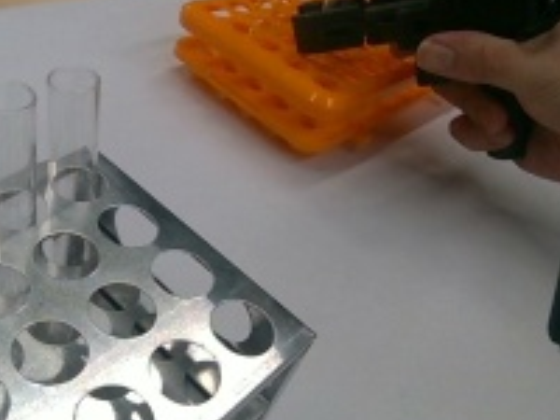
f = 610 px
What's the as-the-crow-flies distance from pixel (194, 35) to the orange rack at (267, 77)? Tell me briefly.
The estimated distance from the orange rack at (267, 77) to pixel (194, 35) is 5.8 centimeters.
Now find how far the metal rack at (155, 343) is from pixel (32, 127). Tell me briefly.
The actual distance between pixel (32, 127) and the metal rack at (155, 343) is close to 6.5 centimeters.
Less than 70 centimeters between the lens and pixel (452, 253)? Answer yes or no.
yes
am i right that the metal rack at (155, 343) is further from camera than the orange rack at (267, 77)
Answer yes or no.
no
